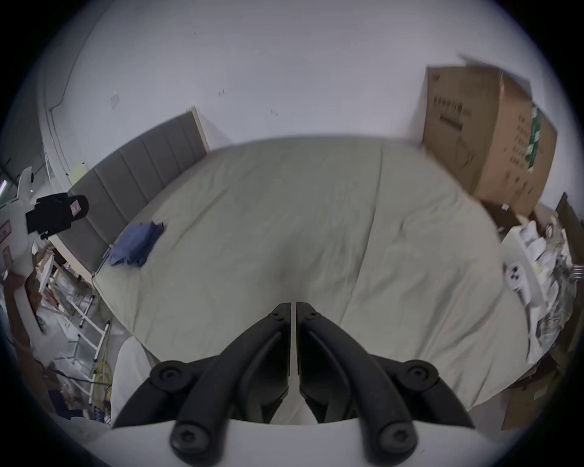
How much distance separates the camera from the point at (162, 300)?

Estimated at 30.7 cm.

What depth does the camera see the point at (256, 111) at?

I'd estimate 90.9 cm.

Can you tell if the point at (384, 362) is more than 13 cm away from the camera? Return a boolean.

false

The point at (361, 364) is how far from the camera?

4.9 cm, roughly.

